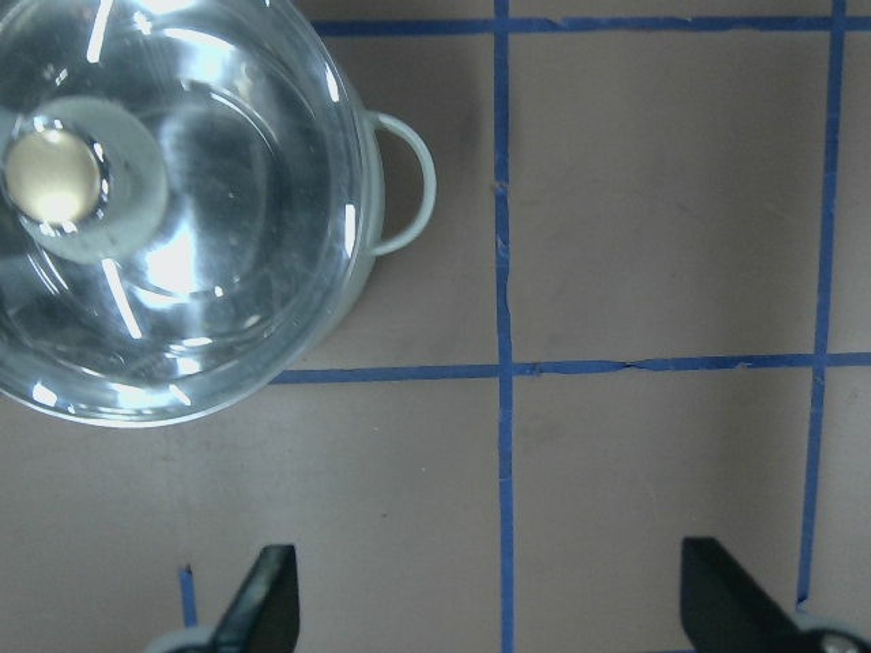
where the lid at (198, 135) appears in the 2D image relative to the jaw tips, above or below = above
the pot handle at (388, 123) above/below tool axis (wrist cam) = up by 14.6cm
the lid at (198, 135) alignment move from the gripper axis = left by 15.8cm and up by 15.3cm
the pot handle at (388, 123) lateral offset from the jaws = left by 3.8cm
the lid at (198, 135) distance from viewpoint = 37.8cm
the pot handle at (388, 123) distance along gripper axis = 17.0cm
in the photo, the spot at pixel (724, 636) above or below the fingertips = below
